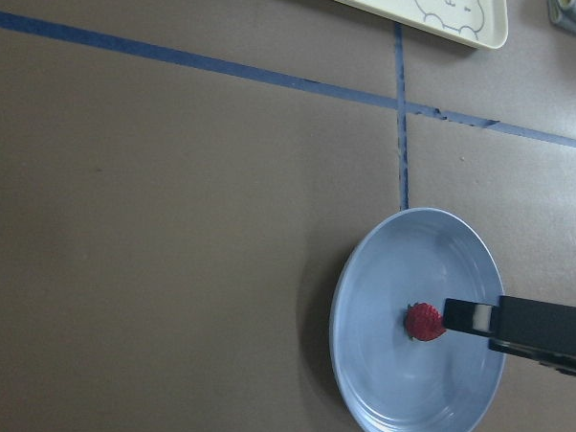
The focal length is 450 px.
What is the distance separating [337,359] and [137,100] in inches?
8.82

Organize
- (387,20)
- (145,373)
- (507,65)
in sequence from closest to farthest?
(145,373)
(387,20)
(507,65)

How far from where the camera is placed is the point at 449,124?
0.432m

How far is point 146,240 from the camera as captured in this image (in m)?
0.284

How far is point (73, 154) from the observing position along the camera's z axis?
0.873ft

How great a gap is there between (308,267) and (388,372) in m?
0.112

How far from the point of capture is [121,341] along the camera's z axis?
272 millimetres

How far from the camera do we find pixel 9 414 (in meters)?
0.240

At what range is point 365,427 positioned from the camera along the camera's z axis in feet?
1.075

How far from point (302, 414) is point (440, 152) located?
263mm

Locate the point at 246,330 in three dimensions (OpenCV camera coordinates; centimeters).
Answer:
(-2.9, 8.1, 31.2)

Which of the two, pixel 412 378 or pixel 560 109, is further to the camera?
pixel 560 109

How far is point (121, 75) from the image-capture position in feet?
0.931

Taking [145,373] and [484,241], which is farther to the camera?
[484,241]

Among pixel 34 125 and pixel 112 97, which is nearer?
pixel 34 125

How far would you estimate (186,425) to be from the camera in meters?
0.286

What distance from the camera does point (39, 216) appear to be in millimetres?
255

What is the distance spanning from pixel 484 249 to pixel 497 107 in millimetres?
164

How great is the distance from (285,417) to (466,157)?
29.5 centimetres

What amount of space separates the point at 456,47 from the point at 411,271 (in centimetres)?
23.3

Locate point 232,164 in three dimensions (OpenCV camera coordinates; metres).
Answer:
(-0.040, -0.037, 0.316)

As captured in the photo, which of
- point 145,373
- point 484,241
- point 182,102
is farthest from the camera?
point 484,241

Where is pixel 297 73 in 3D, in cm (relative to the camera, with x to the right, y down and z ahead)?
(0.7, -11.2, 34.9)
